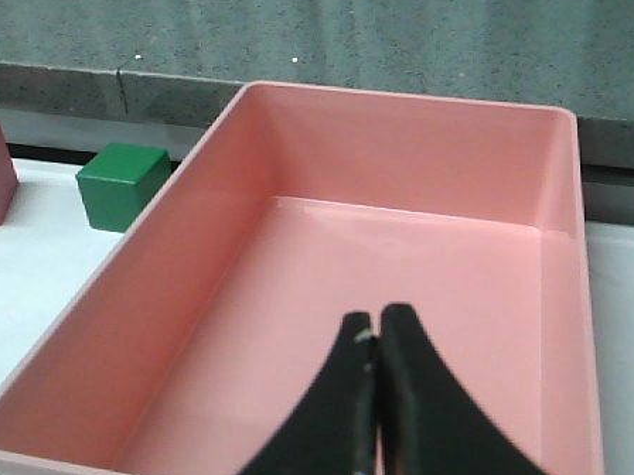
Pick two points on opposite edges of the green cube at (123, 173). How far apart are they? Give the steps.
Actual size ≈ 6.8 cm
Opposite edges: (87, 219), (145, 147)
Size in the image = √((145 − 87)² + (219 − 147)²) = 92 px
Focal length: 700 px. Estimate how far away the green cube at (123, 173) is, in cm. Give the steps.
Depth = focal length × actual size / size in the image = 700 × 6.8 / 92 = 51.7 cm
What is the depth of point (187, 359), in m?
0.42
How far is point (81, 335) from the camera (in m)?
0.33
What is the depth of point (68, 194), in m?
0.56
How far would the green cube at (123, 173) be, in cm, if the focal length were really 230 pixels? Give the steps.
Depth = focal length × actual size / size in the image = 230 × 6.8 / 92 = 17.0 cm
